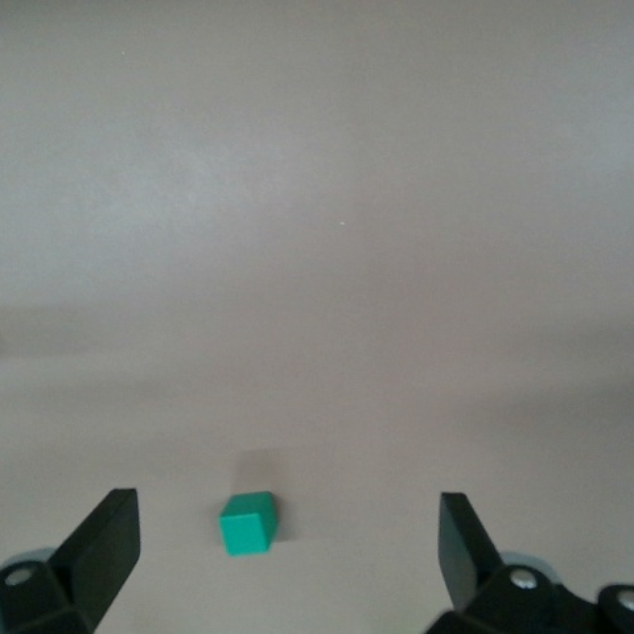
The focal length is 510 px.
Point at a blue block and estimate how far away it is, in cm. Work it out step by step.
Position in the image: (247, 518)
Opposite edges: (245, 494), (252, 553)
Size in the image = √((252 − 245)² + (553 − 494)²) = 59 px
Real size ≈ 6.4 cm
Depth = focal length × real size ÷ size in the image = 510 × 6.4 ÷ 59 = 55.3 cm
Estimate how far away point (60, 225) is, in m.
0.575
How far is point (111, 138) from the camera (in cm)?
55.1
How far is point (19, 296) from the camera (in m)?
0.597
